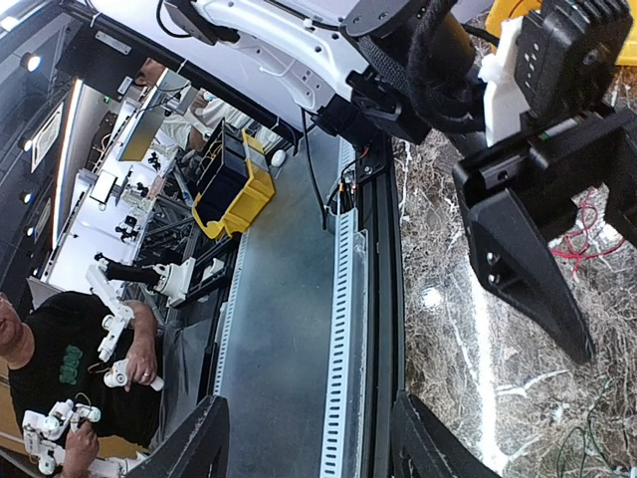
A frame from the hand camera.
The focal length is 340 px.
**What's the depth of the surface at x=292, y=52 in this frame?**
Approx. 27.1 centimeters

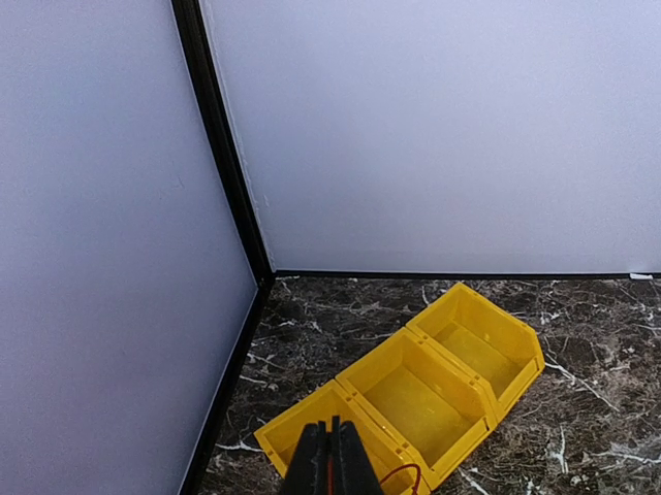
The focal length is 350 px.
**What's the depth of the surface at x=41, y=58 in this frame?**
Approx. 21.4 centimeters

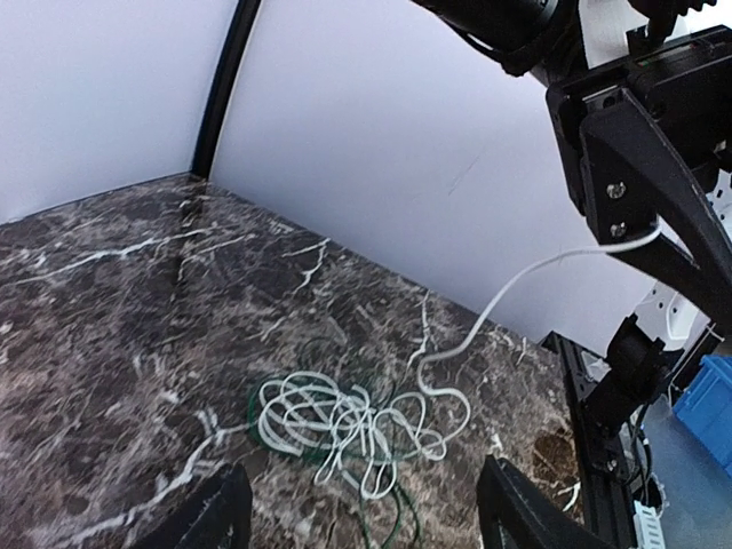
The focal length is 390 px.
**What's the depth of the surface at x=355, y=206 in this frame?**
Approx. 66.4 centimeters

